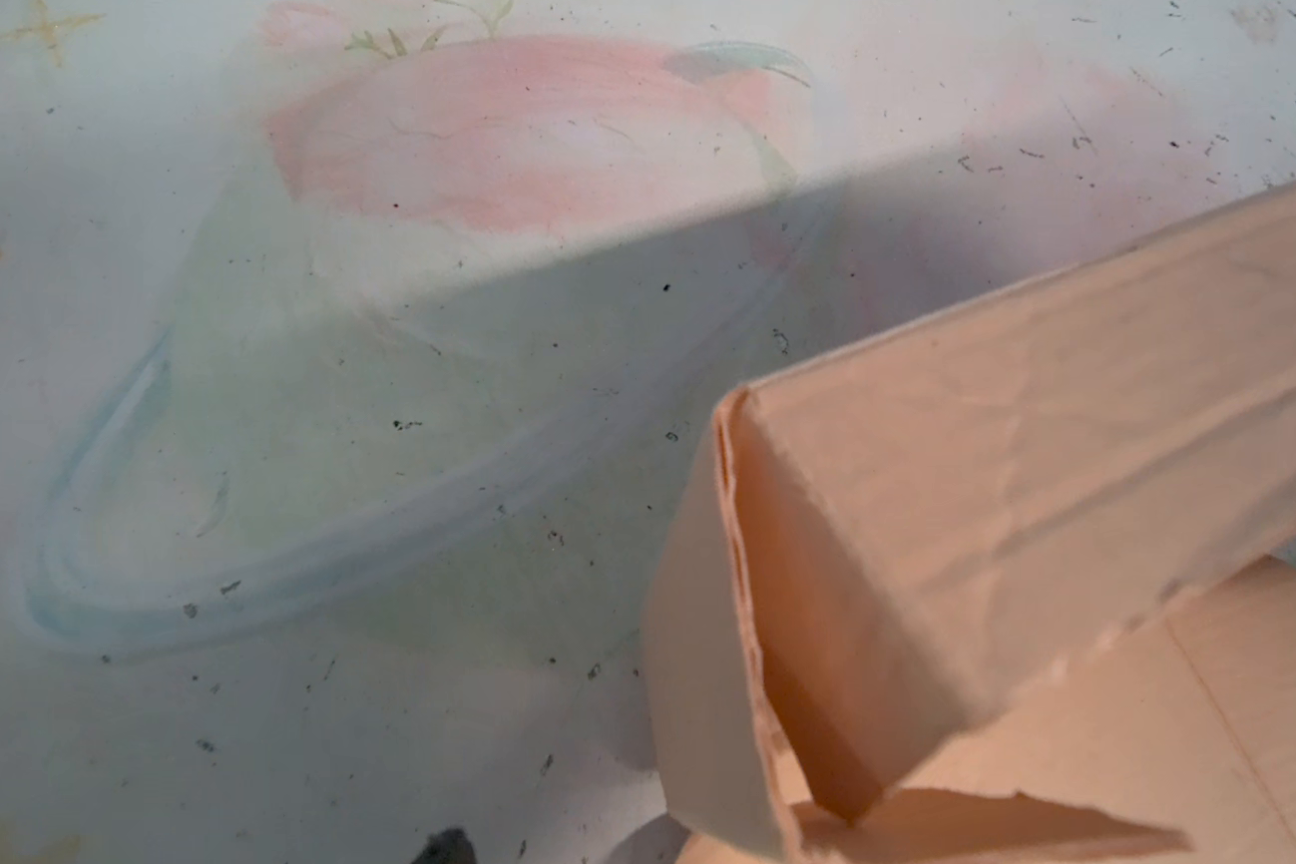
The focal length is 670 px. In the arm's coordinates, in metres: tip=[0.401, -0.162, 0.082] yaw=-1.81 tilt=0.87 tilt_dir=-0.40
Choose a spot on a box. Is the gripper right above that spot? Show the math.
Box: pixel (974, 654)
Spot straight below the gripper: (627, 817)
Gap right in the image ≈ 0.017 m
Gap up in the image ≈ 0.020 m
Image right, in the arm's axes = (cos(yaw), sin(yaw)) = (cos(-1.81), sin(-1.81)) = (-0.237, -0.972)
Image up, in the arm's axes = (-sin(yaw), cos(yaw)) = (0.972, -0.237)
Move = gap right × image right + gap up × image up = 0.017 × (-0.237, -0.972) + 0.020 × (0.972, -0.237) = (0.015, -0.021) m
Target = tip + move = (0.401, -0.162) + (0.015, -0.021) = (0.416, -0.183) m
Distance to move = √(0.015² + (-0.021)²) = 0.026 m
Lined up (within 0.02 m)? 0.026 ≥ 0.02, so no
